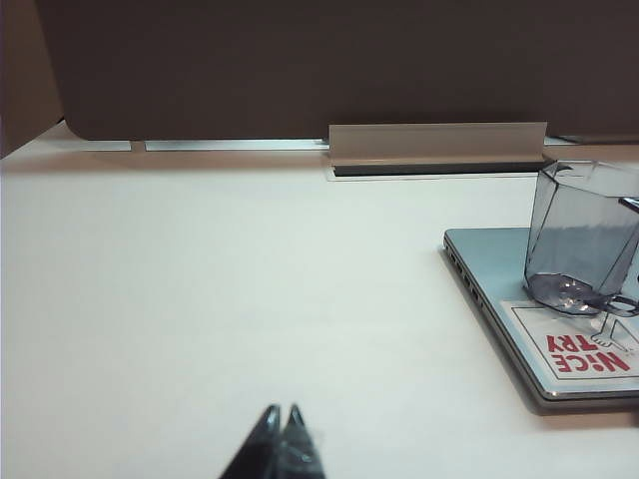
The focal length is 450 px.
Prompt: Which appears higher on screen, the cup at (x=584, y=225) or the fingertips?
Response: The cup at (x=584, y=225)

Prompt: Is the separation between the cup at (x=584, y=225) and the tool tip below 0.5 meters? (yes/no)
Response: Yes

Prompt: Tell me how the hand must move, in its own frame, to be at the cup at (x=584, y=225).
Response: 0.198 meters right, 0.075 meters down, 0.241 meters forward

